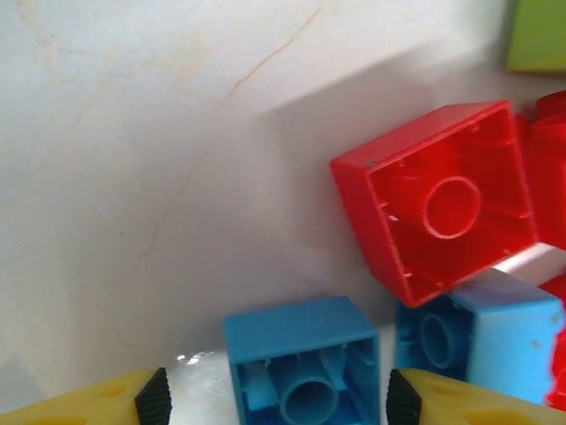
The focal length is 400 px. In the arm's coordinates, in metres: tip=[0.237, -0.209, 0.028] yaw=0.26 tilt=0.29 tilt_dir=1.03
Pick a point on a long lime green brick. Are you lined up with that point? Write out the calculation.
Long lime green brick: pixel (553, 29)
Spot straight below the gripper: (277, 388)
Offset right in the image ~ 0.057 m
Offset up in the image ~ 0.077 m
Image right, in the arm's axes = (cos(yaw), sin(yaw)) = (cos(0.26), sin(0.26)) = (0.966, 0.257)
Image up, in the arm's axes = (-sin(yaw), cos(yaw)) = (-0.257, 0.966)
Move = offset right * image right + offset up * image up = 0.057 * (0.966, 0.257) + 0.077 * (-0.257, 0.966) = (0.035, 0.089) m
Goal = tip + move = (0.237, -0.209) + (0.035, 0.089) = (0.272, -0.120) m
Distance to move = sqrt(0.035**2 + 0.089**2) = 0.096 m
Lined up (within 0.02 m)? 0.096 >= 0.02, so no
